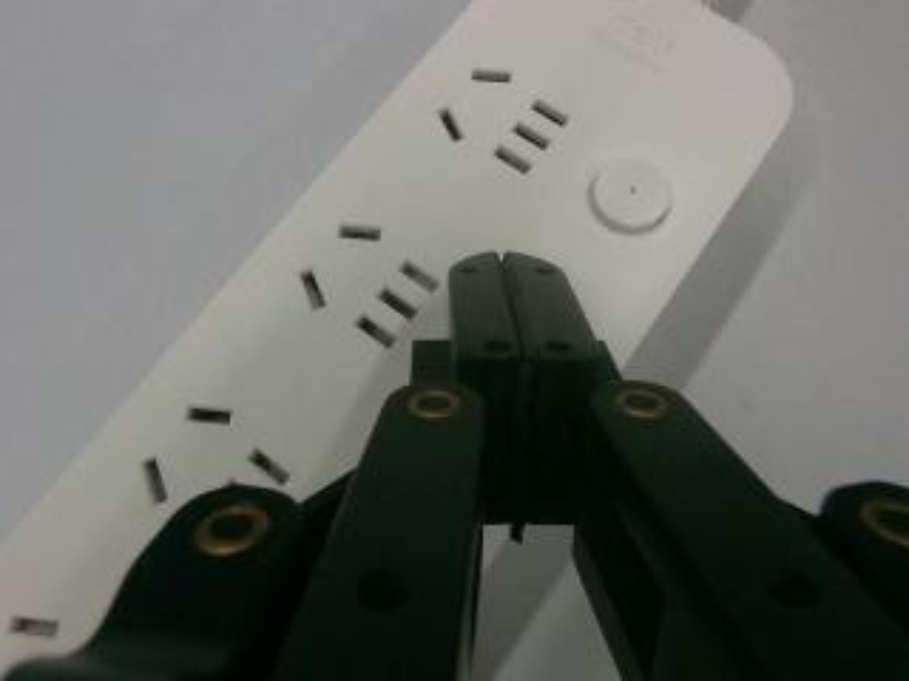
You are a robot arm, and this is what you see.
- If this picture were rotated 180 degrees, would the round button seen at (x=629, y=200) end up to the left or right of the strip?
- Left
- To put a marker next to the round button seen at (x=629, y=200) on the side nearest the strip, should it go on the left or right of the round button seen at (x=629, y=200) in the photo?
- Left
